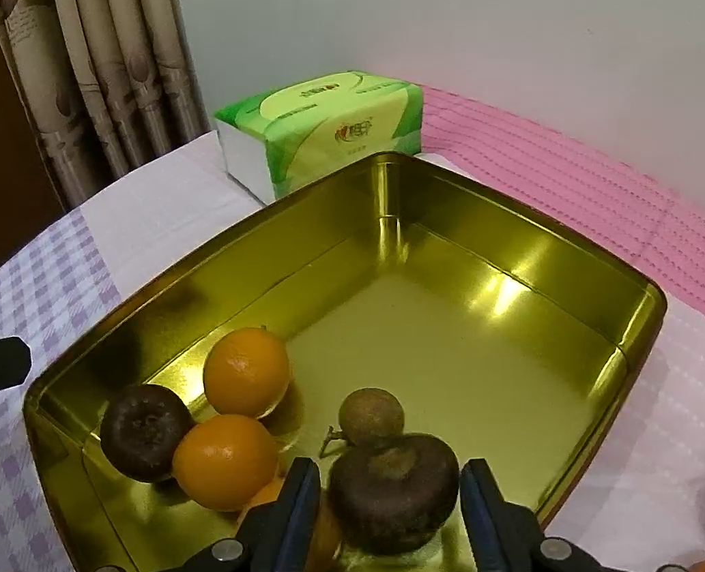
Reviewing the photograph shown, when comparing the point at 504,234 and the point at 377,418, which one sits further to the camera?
the point at 504,234

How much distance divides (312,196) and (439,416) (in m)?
0.129

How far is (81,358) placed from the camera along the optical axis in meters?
0.158

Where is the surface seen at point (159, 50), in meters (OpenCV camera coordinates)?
(-0.488, -0.616, 0.861)

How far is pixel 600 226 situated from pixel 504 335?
0.132 metres

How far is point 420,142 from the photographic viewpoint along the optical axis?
32.7 centimetres

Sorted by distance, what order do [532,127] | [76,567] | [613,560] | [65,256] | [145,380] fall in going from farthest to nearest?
[532,127] → [65,256] → [145,380] → [613,560] → [76,567]

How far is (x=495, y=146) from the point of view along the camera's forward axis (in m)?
0.338

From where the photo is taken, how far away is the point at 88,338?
159 mm

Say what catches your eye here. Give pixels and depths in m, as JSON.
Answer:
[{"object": "dark brown fruit", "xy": [394, 501], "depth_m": 0.096}, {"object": "tray", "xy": [527, 256], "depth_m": 0.204}, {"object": "oranges", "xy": [247, 371], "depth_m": 0.159}]

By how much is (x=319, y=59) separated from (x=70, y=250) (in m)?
0.462

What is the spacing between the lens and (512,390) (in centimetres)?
17.2

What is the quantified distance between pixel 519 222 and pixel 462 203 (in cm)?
3.5

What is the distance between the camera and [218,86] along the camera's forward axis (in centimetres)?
89.5

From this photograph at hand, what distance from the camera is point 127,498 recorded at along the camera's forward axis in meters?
0.151

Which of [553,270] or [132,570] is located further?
[553,270]

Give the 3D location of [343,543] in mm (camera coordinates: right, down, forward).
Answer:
(-5, 92, 130)

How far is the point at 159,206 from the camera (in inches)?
12.66
